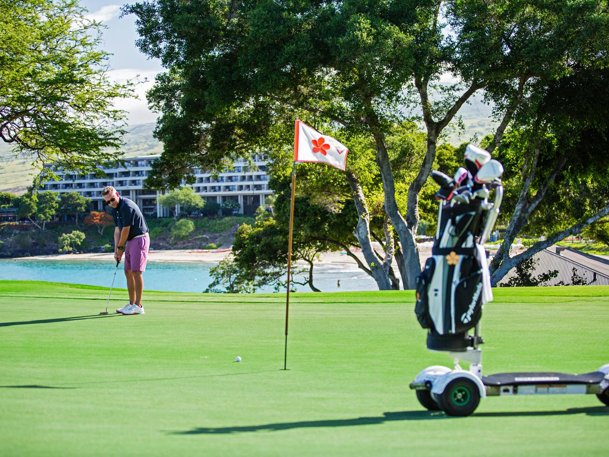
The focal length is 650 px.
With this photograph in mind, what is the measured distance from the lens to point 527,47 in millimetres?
19541

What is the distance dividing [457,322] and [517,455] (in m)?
1.44

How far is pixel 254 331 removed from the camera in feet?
30.1

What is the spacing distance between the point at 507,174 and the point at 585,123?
256 inches

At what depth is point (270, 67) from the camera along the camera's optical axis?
68.3ft

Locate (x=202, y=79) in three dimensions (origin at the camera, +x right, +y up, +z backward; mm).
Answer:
(-3618, 5323, -23242)

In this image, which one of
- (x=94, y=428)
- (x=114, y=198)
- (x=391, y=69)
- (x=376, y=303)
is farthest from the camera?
(x=391, y=69)

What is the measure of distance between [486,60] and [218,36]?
29.7 ft

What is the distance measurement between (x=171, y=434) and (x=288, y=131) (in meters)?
22.6

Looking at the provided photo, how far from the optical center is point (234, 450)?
3.97 meters

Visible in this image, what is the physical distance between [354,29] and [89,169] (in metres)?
13.9

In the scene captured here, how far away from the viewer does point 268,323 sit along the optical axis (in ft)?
32.9

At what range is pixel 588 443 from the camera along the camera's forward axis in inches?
161

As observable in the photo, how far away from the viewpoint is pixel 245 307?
12637 mm

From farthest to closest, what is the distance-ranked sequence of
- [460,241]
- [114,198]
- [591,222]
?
1. [591,222]
2. [114,198]
3. [460,241]

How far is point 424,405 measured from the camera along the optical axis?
512 centimetres

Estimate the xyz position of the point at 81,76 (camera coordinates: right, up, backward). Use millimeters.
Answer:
(-8872, 6050, -25952)

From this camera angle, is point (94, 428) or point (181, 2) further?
point (181, 2)

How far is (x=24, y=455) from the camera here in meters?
3.81

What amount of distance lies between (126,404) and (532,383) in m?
3.14

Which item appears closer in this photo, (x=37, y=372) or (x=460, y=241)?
(x=460, y=241)

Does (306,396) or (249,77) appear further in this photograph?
(249,77)

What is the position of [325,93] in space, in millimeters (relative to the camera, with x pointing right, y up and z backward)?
(760, 4793, -23197)
